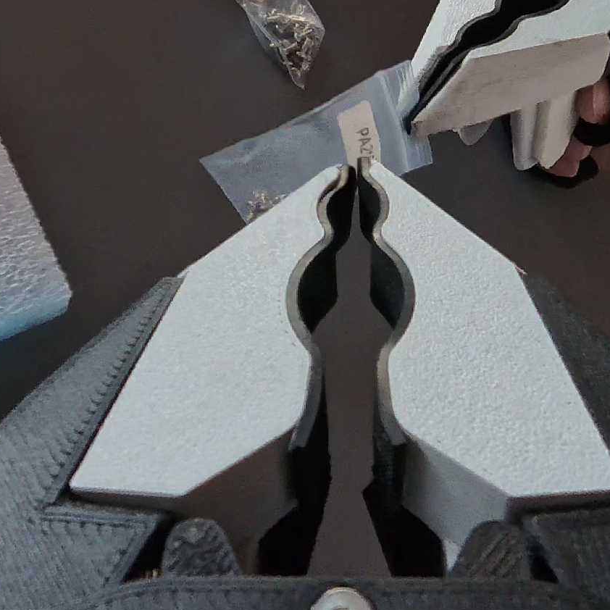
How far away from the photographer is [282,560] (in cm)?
16.9

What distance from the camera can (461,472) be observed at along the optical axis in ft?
0.22

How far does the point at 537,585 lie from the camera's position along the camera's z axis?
55 millimetres

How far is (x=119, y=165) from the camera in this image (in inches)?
6.95

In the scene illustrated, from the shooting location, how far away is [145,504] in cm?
7.0

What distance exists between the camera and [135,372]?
0.276 feet

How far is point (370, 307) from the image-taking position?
0.671ft

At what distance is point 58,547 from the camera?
0.220 ft

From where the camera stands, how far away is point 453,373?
79 millimetres
